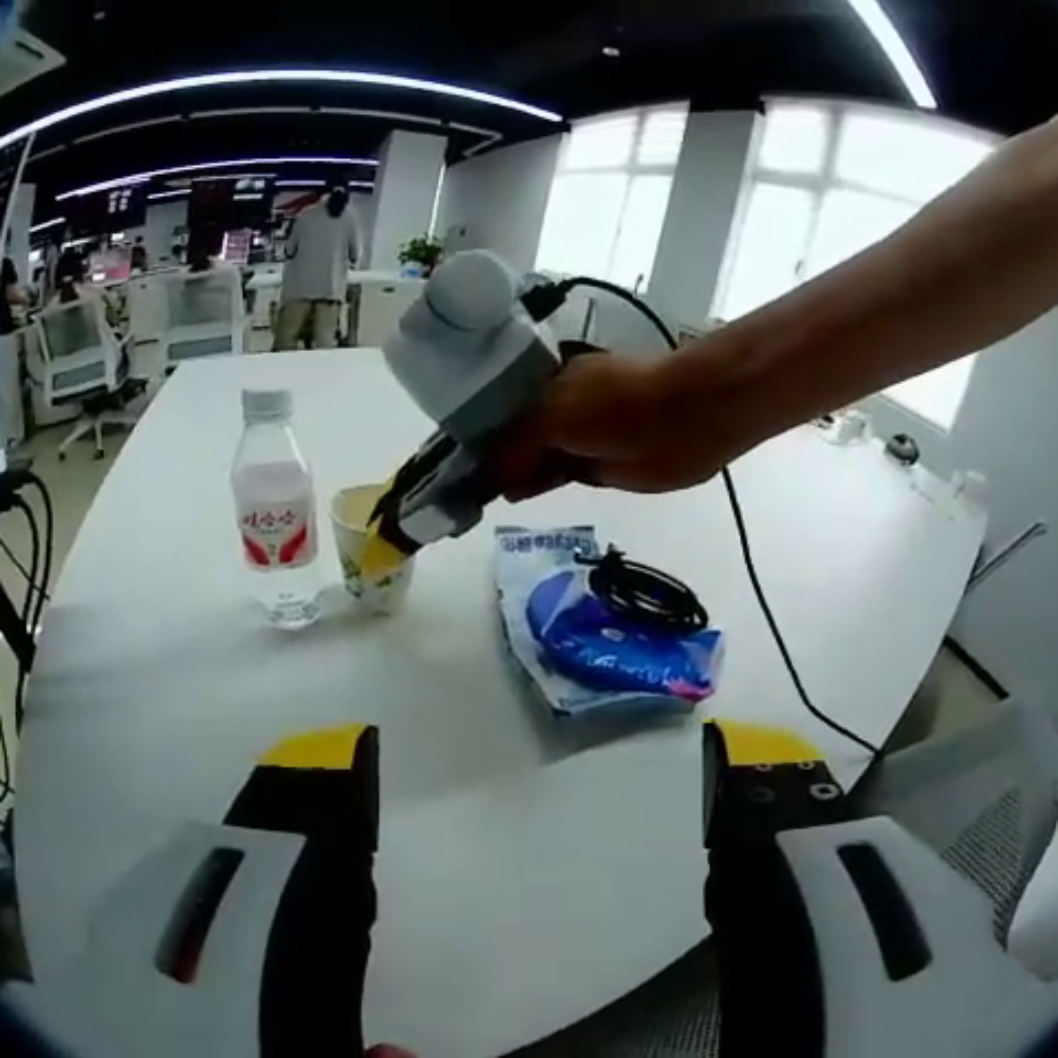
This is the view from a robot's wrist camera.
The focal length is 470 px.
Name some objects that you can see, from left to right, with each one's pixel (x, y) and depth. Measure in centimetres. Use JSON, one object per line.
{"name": "white office chair", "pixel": [208, 314], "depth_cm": 186.1}
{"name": "computer monitor", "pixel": [234, 201], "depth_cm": 200.4}
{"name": "clear plastic water bottle", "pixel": [272, 479], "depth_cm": 24.5}
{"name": "paper cup", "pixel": [351, 508], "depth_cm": 32.5}
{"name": "green potted plant", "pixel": [424, 254], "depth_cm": 328.4}
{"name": "coiled black cable", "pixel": [543, 300], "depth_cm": 20.6}
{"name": "blue plastic snack bag", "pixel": [576, 653], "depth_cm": 31.8}
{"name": "coiled black cable", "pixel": [642, 594], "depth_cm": 41.0}

